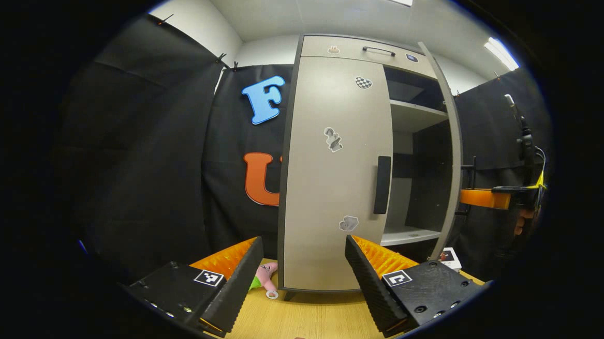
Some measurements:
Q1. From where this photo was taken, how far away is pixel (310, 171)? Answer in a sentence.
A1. Pixel (310, 171) is at a depth of 343 millimeters.

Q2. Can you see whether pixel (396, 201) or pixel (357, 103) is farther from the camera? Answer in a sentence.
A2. For pixel (396, 201) versus pixel (357, 103), the deeper object is pixel (396, 201).

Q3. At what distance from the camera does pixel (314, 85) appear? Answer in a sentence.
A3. The distance between the camera and pixel (314, 85) comes out to 346 millimeters.

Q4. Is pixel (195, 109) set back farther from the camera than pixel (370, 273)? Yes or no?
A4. Yes.

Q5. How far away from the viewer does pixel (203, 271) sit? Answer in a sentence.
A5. Looking through the camera, pixel (203, 271) is about 67 millimeters away.

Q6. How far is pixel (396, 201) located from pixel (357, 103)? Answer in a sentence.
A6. A string stretched from pixel (396, 201) to pixel (357, 103) would measure 497 millimeters.

